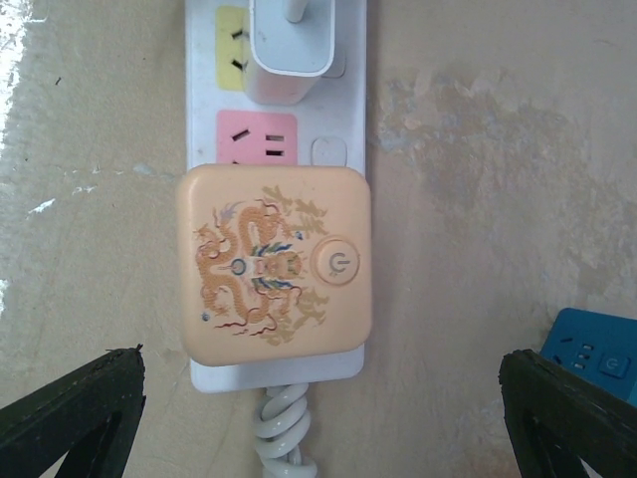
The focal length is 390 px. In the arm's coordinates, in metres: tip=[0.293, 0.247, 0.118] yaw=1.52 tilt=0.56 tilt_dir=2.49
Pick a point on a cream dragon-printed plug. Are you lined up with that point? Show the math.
Cream dragon-printed plug: pixel (275, 238)
Where the gripper would land: (298, 349)
Offset right in the picture ≈ -0.007 m
Offset up in the picture ≈ 0.033 m
Picture right, in the arm's axes = (cos(yaw), sin(yaw)) = (cos(1.52), sin(1.52)) = (0.051, 0.999)
Picture up, in the arm's axes = (-sin(yaw), cos(yaw)) = (-0.999, 0.051)
Move = offset right × picture right + offset up × picture up = -0.007 × (0.051, 0.999) + 0.033 × (-0.999, 0.051) = (-0.033, -0.005) m
Goal = tip + move = (0.293, 0.247) + (-0.033, -0.005) = (0.260, 0.242) m
Length of the move = √((-0.033)² + (-0.005)²) = 0.033 m
Lined up (within 0.02 m)? 0.033 ≥ 0.02, so no
